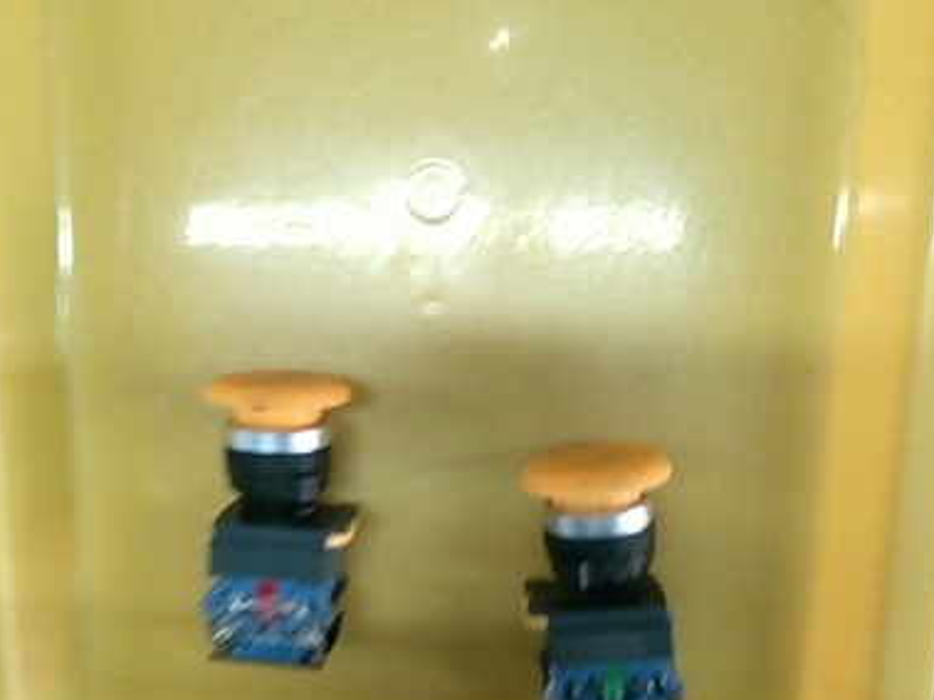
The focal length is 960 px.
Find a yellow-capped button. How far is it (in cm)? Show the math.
Position in the image: (280, 399)
Endpoints: (206, 400), (349, 400)
Apparent size = 349 - 206 = 143 px
True size: about 3.8 cm
Depth = focal length * true size / apparent size = 960 * 3.8 / 143 = 25.5 cm
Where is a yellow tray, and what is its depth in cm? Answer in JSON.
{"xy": [712, 119], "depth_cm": 24.8}
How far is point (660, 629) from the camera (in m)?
0.25
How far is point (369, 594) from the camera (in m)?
0.29
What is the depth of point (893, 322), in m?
0.24
